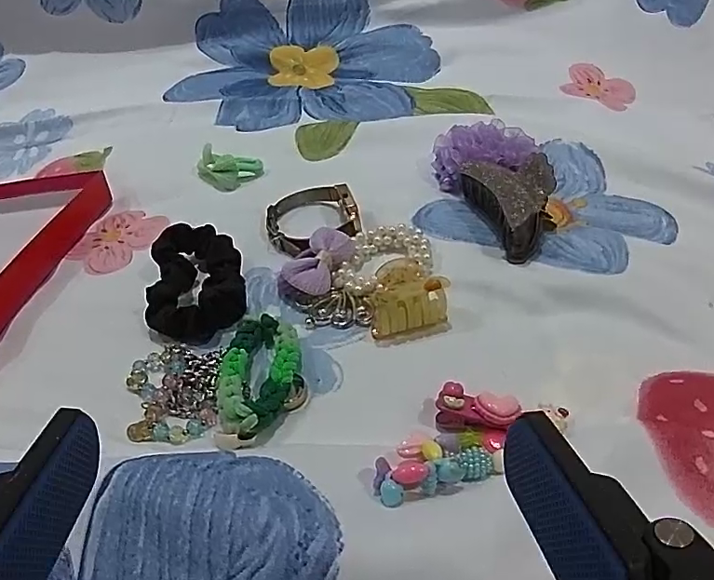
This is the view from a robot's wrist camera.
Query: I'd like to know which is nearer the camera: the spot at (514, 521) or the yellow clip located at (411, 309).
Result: the spot at (514, 521)
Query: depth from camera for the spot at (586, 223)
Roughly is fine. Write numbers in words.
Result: thirty-six centimetres
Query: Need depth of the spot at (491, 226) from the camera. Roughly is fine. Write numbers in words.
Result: thirty-seven centimetres
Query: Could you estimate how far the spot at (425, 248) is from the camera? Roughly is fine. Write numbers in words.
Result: thirty-four centimetres
